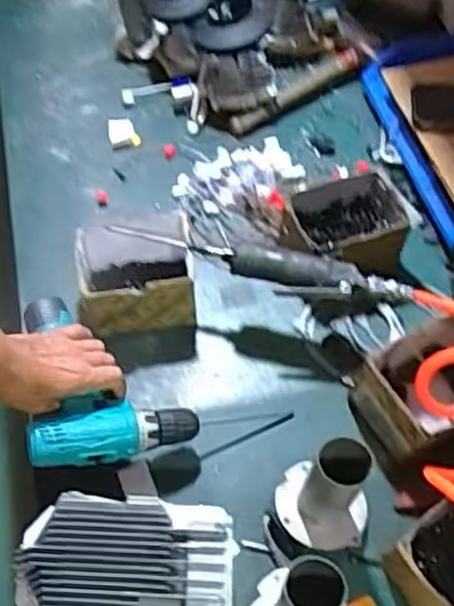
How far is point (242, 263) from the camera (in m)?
0.788
